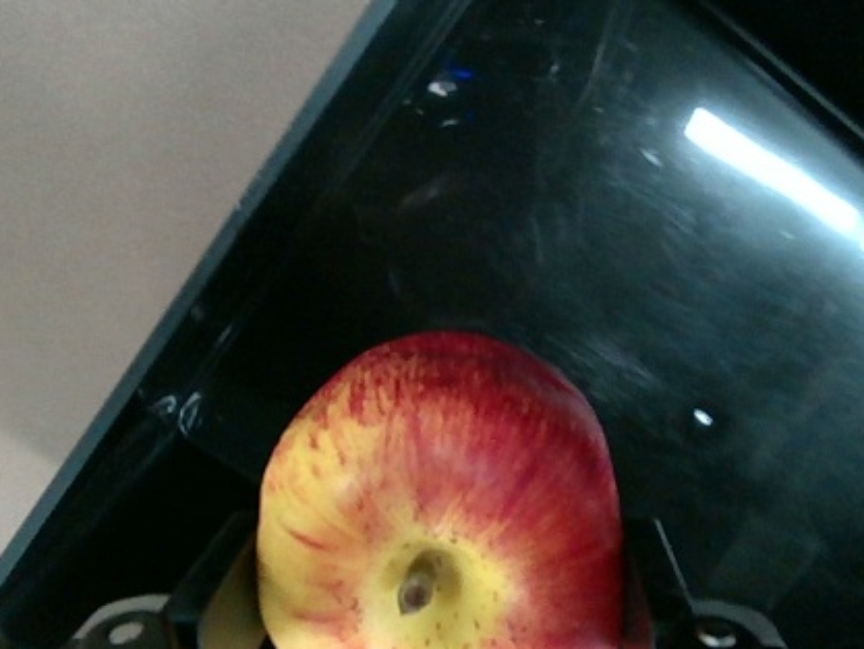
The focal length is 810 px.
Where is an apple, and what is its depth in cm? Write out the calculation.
Pixel: (438, 529)
Endpoints: (257, 543), (619, 530)
Size in the image = √((619 − 257)² + (543 − 530)²) = 362 px
Actual size ≈ 6.3 cm
Depth = focal length × actual size ÷ size in the image = 810 × 6.3 ÷ 362 = 14.1 cm
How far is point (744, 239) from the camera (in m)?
0.27
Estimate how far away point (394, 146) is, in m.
0.26
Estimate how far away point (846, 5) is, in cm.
18.5
